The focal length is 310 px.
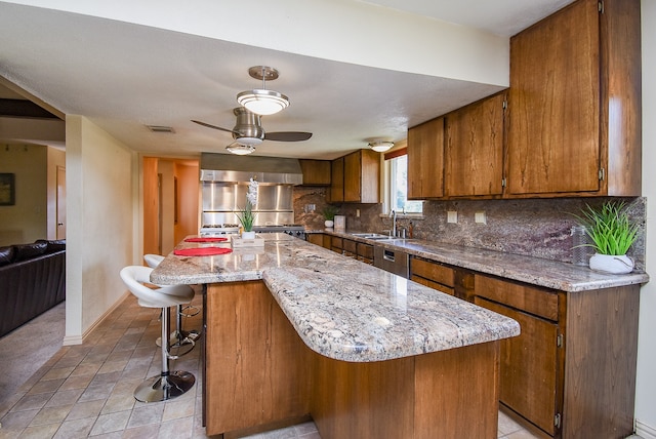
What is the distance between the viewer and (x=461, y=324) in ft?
2.87

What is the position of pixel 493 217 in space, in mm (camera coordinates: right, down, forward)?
(1420, -13, 2688)

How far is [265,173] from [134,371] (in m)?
3.24

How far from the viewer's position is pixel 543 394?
1654 millimetres

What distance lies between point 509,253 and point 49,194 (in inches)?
304

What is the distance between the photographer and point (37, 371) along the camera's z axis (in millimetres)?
2391

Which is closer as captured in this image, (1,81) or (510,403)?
(510,403)

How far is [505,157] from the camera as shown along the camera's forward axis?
7.33ft

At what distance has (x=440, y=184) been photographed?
2.90 m

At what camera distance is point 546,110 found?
6.35ft

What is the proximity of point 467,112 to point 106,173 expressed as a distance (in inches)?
152

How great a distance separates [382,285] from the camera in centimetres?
132

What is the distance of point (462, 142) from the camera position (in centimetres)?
263

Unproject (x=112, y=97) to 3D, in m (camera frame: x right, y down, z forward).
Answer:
(-1.69, -0.95, 2.46)

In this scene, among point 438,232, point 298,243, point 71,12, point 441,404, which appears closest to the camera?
point 441,404

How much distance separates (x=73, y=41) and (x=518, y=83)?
2646 millimetres

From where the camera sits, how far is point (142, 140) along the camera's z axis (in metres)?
3.96

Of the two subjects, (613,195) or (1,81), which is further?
(1,81)

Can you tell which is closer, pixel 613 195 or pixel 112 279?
pixel 613 195

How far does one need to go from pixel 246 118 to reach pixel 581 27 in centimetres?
228

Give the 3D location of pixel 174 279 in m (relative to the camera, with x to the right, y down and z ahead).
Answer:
(-0.73, 0.28, 1.49)

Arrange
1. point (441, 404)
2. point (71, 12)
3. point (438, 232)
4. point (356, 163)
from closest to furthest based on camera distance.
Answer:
point (441, 404), point (71, 12), point (438, 232), point (356, 163)

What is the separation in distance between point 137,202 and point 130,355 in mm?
3012
